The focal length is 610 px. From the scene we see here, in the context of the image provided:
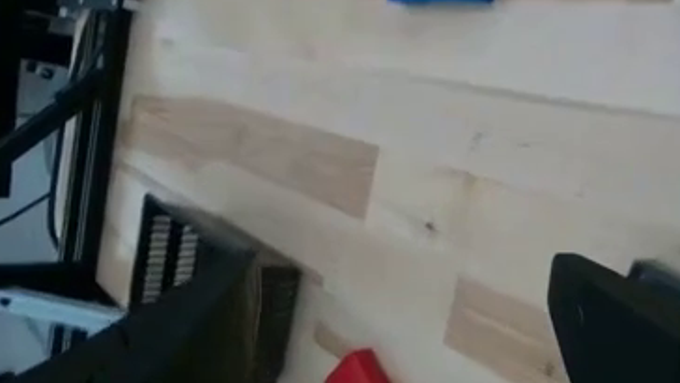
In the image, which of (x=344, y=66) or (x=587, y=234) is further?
(x=344, y=66)

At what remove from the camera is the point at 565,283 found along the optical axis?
101 millimetres

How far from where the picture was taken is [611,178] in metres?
0.255

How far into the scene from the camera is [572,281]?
0.096 m

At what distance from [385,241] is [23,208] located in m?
0.709

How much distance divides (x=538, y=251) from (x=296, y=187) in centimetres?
18.9

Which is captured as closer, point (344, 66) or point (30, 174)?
point (344, 66)

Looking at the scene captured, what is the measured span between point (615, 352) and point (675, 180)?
18.0 cm

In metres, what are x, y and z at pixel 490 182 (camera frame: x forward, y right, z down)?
(0.300, 0.075, -0.005)

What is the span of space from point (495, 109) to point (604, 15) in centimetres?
6.6

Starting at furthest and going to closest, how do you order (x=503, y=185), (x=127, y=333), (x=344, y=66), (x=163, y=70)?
1. (x=163, y=70)
2. (x=344, y=66)
3. (x=503, y=185)
4. (x=127, y=333)

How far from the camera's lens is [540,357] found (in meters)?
0.277

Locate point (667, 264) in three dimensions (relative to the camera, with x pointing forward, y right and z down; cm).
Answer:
(23.6, 12.9, 2.9)

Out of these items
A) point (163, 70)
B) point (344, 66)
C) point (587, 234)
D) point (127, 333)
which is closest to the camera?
point (127, 333)

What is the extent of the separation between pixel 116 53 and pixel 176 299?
2.083ft

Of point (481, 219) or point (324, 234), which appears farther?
point (324, 234)

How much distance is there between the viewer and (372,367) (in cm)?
34.7

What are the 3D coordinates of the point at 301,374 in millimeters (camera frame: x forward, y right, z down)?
(408, -25, 122)

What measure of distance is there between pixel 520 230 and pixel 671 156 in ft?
0.248

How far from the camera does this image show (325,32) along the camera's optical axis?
40.3 centimetres

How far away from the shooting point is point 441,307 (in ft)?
1.054

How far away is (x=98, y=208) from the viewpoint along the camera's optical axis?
2.242ft

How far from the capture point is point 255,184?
459 millimetres
